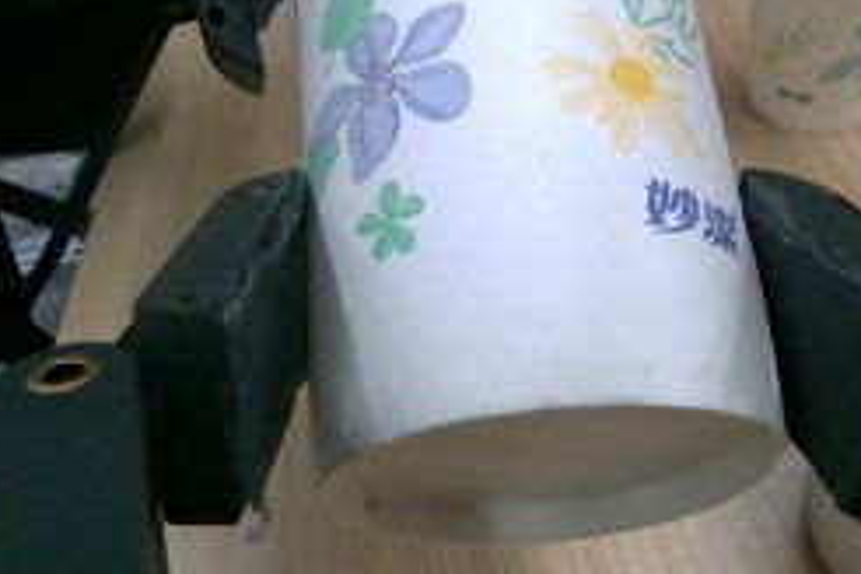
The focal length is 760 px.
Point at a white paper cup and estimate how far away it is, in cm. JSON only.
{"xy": [547, 404], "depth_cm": 6.5}
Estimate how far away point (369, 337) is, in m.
0.074
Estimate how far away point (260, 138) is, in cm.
39.4
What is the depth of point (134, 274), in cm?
33.0
